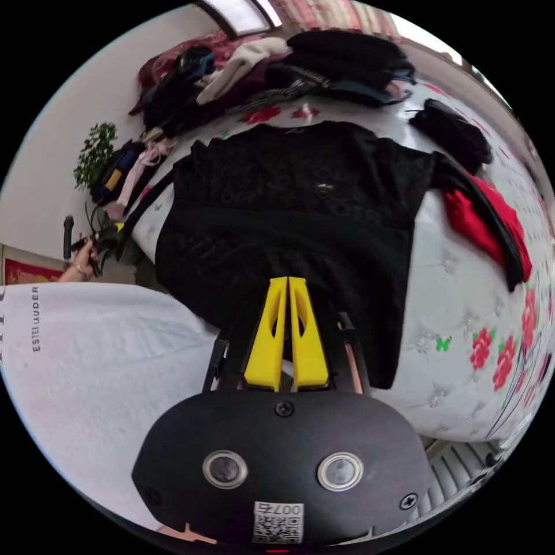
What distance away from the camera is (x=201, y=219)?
0.315 meters

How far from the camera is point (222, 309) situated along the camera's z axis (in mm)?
271

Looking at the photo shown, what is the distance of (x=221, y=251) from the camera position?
286 mm

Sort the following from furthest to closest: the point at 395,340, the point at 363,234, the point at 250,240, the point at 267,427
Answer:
the point at 250,240, the point at 363,234, the point at 395,340, the point at 267,427

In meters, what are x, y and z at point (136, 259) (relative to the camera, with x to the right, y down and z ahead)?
(-1.239, -0.203, 1.126)

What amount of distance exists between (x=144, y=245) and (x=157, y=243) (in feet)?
0.399

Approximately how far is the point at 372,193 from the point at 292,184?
5.76 inches

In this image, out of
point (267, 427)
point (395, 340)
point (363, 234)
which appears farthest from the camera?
point (363, 234)

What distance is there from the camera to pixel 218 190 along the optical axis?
0.323 m

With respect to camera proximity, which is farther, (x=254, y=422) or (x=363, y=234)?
(x=363, y=234)

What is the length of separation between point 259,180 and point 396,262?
0.295 m

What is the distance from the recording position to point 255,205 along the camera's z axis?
0.939ft

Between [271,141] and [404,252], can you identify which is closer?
[404,252]

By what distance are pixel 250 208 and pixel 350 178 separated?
195 mm

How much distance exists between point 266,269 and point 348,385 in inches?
8.53

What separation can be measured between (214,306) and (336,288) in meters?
0.207

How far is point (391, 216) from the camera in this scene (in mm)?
208

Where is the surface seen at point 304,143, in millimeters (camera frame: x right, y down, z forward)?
(64, -311, 283)

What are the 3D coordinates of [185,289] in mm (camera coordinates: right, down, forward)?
(-186, 15, 304)

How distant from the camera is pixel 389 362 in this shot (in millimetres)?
172

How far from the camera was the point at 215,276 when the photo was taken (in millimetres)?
282

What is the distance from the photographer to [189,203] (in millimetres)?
335
